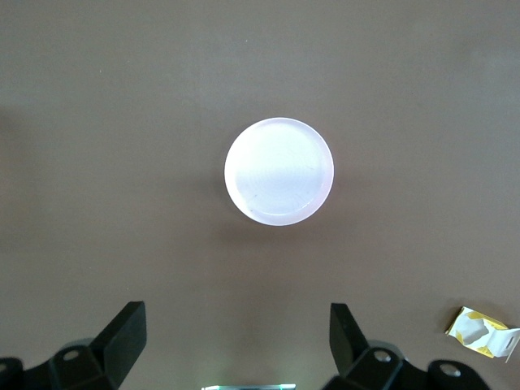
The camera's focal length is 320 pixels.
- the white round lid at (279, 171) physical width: 18 cm
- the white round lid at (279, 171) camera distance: 55 cm
